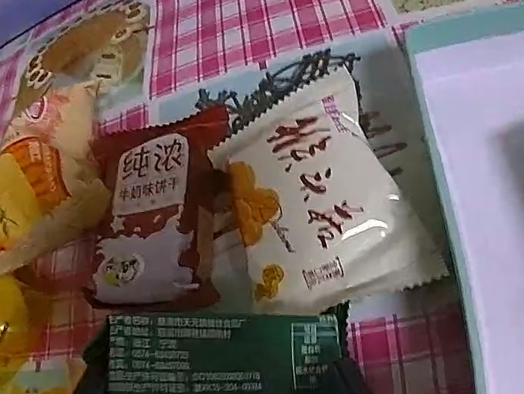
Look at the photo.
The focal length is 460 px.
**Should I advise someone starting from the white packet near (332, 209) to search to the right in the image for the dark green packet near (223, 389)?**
No.

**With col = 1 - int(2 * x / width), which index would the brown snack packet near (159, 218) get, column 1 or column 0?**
Column 1.

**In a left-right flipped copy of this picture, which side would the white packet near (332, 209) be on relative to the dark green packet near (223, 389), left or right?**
Left.

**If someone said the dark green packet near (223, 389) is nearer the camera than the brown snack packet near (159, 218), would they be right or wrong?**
Right.

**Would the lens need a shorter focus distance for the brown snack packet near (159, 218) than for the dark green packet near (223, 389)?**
No.

